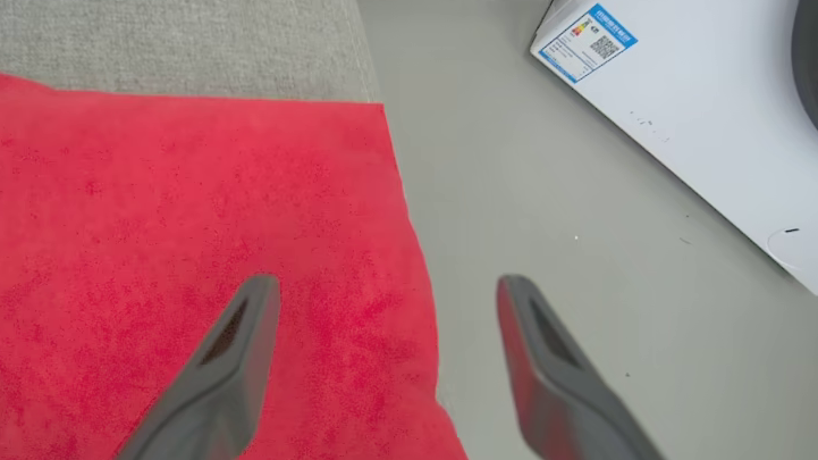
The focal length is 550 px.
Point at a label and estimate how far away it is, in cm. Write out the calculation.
Position in the image: (593, 39)
Edge pixels: (557, 69), (618, 21)
Span in the image = sqrt((618 - 557)**2 + (69 - 21)**2) = 78 px
Actual span ~ 9.2 cm
Distance from the camera = focal length * actual span / span in the image = 550 * 9.2 / 78 = 64.9 cm
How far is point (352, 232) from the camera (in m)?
0.167
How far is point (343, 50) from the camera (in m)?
0.225
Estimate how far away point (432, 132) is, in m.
0.663
